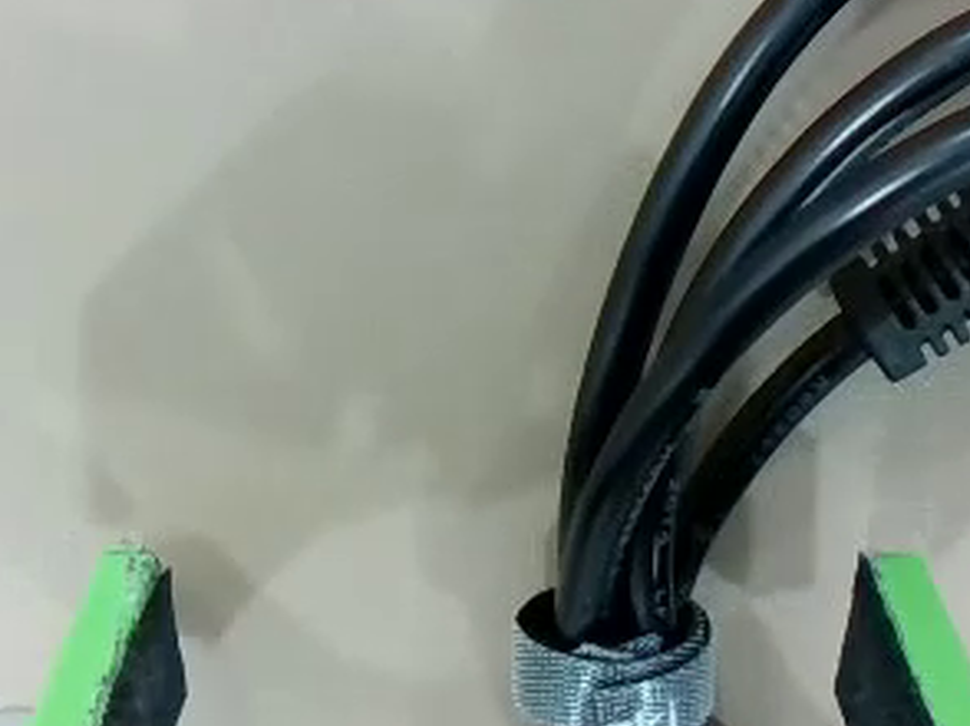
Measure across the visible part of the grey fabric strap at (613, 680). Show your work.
Physical span: about 2.5 cm
Edges: (513, 673), (714, 687)
Apparent span = sqrt((714 - 513)^2 + (687 - 673)^2) = 201 px
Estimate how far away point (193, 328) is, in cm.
14.0
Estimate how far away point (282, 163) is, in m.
0.136
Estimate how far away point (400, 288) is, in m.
0.140
